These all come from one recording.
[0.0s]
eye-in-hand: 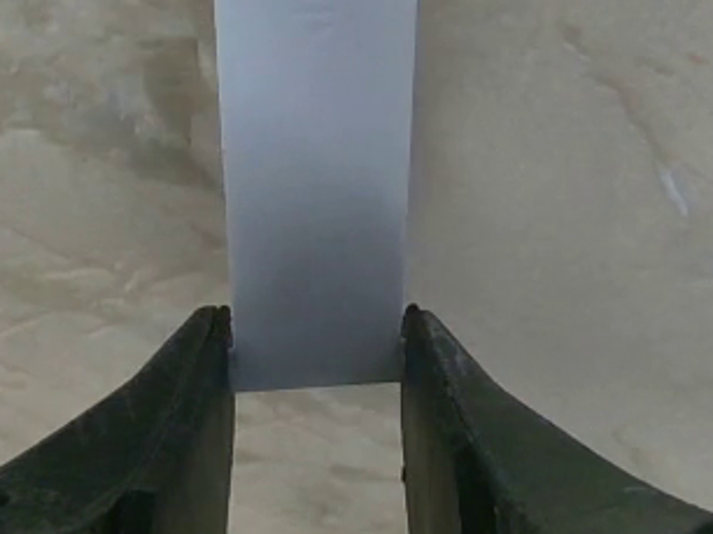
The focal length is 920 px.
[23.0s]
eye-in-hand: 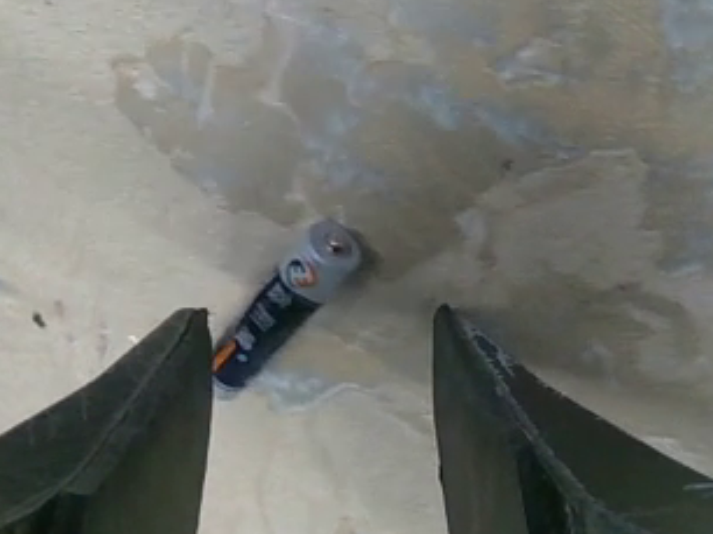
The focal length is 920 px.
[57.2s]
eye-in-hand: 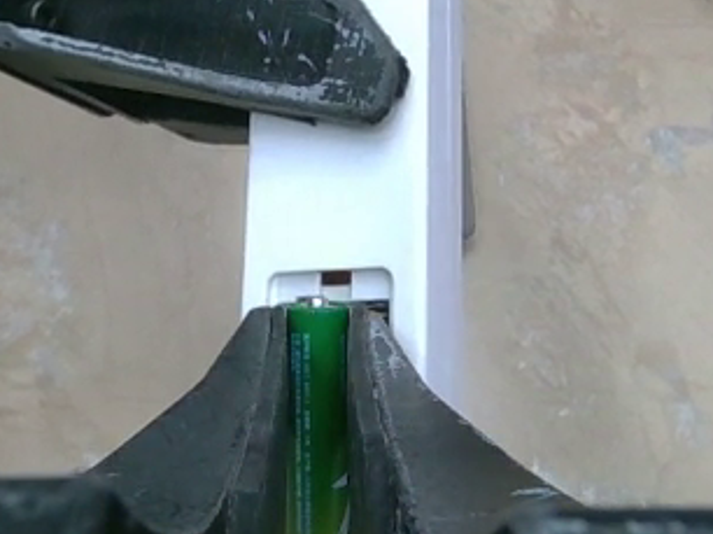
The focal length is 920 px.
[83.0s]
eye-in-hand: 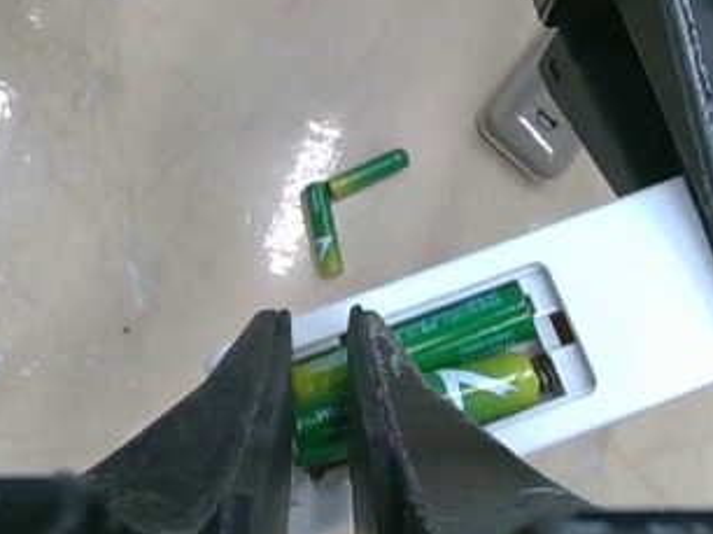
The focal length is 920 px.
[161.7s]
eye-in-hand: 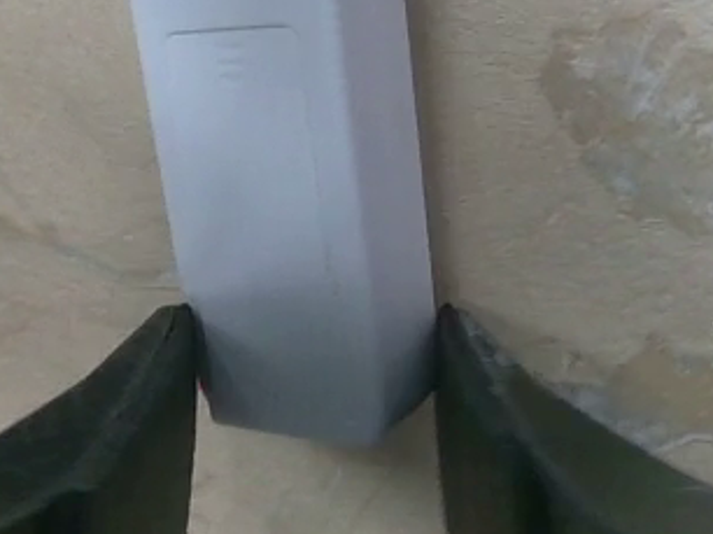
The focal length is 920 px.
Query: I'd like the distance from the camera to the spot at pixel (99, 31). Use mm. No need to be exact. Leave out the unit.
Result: 149
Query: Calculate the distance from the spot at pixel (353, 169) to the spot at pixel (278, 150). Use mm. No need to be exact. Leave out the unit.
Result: 11
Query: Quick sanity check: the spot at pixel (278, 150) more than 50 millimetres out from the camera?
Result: yes
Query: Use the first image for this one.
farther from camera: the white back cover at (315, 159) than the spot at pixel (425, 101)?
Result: no
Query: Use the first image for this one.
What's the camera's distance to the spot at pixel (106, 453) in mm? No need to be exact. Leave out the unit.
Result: 87
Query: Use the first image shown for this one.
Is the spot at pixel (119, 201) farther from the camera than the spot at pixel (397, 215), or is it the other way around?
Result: spot at pixel (119, 201)
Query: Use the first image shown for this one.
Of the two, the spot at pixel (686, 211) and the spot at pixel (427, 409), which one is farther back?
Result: spot at pixel (686, 211)
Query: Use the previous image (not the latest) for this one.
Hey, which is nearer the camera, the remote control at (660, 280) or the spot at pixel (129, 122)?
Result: remote control at (660, 280)
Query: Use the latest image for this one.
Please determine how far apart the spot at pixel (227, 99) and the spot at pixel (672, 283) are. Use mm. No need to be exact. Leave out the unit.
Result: 74
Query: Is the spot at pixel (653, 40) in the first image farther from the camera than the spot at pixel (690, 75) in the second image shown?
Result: yes
